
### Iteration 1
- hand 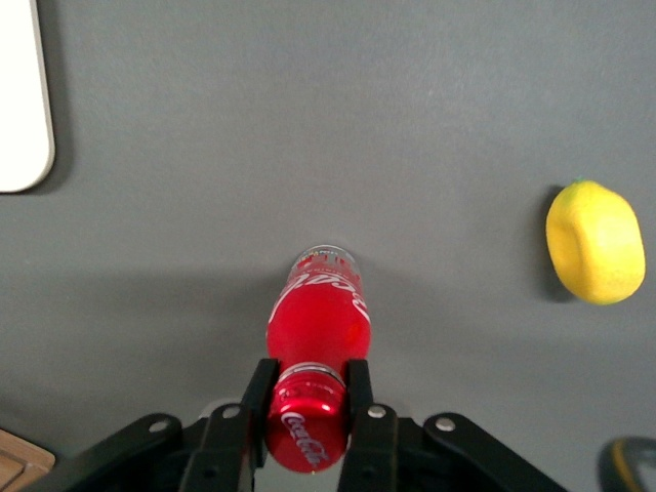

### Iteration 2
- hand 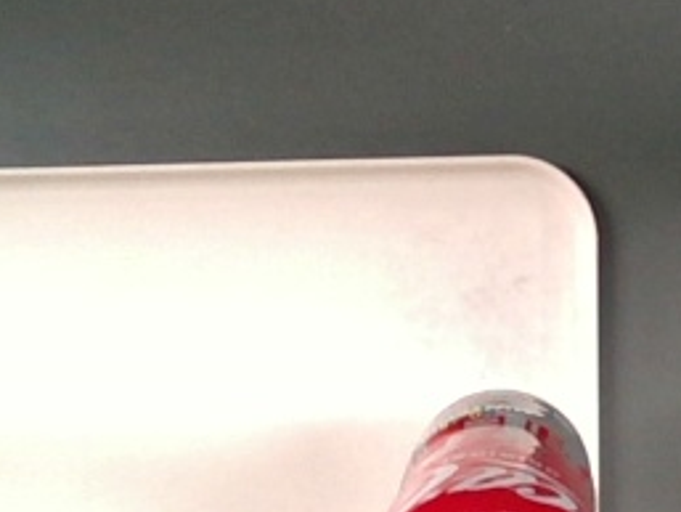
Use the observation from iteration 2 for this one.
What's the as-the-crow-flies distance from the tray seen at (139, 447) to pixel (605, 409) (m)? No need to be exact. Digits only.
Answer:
0.20
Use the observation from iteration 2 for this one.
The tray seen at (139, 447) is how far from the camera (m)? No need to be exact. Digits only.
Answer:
0.46
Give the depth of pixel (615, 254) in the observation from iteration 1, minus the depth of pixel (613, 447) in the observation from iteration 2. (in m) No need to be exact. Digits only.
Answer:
-0.17
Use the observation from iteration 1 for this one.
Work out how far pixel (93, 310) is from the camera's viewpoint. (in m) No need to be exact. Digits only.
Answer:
0.30
